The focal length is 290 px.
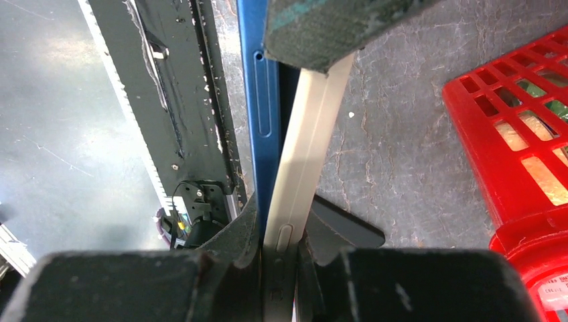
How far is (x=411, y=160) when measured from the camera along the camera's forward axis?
1.230 feet

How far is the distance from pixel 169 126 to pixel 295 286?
0.350 meters

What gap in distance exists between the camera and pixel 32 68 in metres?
0.368

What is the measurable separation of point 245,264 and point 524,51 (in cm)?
32.6

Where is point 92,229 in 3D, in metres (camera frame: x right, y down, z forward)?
(-0.372, 0.133, 0.558)

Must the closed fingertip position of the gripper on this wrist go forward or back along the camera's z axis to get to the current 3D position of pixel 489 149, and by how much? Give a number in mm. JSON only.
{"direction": "forward", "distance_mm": 42}

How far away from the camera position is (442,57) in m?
0.298

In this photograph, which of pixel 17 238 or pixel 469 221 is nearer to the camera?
pixel 469 221

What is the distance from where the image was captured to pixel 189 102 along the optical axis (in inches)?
14.54

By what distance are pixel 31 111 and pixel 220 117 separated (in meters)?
0.281

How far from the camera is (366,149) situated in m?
0.374

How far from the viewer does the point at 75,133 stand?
0.421m

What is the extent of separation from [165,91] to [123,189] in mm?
213

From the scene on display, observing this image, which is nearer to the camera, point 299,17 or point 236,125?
point 299,17

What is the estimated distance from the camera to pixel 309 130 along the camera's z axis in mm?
64

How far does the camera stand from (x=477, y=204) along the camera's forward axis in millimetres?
401

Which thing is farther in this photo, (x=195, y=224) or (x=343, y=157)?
(x=195, y=224)

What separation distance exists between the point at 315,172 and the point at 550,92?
0.226m

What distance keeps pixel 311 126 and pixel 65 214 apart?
25.33 inches

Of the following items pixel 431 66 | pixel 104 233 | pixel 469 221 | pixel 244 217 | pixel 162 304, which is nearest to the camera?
pixel 162 304

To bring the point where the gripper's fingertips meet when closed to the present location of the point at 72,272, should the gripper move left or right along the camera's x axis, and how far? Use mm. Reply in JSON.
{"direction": "left", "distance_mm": 23}

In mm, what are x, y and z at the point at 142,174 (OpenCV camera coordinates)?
(-222, 19, 453)

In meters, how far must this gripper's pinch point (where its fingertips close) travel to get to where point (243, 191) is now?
0.309

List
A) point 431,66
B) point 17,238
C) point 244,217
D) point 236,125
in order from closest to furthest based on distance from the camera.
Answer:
point 244,217, point 431,66, point 236,125, point 17,238

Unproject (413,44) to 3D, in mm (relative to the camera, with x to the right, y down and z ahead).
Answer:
(135, -120, 295)

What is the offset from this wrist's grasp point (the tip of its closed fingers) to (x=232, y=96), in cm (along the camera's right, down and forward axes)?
(-6.1, -9.8, 20.9)

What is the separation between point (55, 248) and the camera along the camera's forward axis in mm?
618
